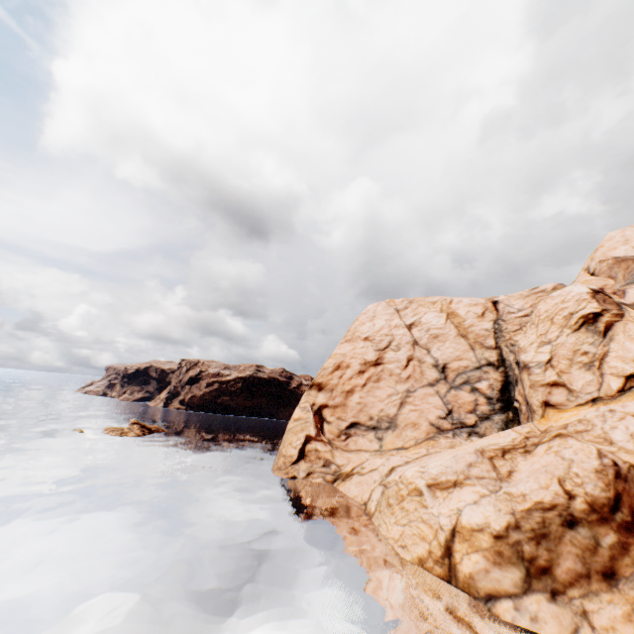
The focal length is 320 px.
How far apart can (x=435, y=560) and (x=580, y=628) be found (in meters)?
6.68

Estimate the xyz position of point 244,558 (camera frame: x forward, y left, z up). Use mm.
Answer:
(18406, 4228, -14006)

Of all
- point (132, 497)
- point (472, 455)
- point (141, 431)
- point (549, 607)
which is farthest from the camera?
point (141, 431)

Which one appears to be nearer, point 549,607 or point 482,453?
point 549,607

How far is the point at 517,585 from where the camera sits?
53.7ft

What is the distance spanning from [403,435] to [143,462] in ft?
103

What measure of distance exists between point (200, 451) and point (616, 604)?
42.1 m

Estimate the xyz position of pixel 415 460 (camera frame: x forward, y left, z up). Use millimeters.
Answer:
(30969, -9629, -13984)

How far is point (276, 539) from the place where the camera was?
21.0m

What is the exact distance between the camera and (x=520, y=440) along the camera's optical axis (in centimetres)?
2519

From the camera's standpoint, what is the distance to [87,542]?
60.4ft

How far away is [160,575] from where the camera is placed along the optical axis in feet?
52.7

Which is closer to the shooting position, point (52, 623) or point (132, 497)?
point (52, 623)

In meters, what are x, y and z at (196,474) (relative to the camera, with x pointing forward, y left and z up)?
(33.38, 12.67, -16.53)

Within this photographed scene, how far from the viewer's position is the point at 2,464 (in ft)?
99.8

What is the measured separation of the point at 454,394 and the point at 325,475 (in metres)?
20.1

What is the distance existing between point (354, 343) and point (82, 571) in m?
42.9

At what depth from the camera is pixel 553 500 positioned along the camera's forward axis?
1795 centimetres

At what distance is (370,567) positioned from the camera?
1881cm

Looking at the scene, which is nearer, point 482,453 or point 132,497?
point 482,453

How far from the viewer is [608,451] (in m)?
19.4

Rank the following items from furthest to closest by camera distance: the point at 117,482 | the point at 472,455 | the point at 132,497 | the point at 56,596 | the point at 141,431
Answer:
the point at 141,431
the point at 117,482
the point at 132,497
the point at 472,455
the point at 56,596

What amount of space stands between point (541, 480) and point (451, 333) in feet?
98.8
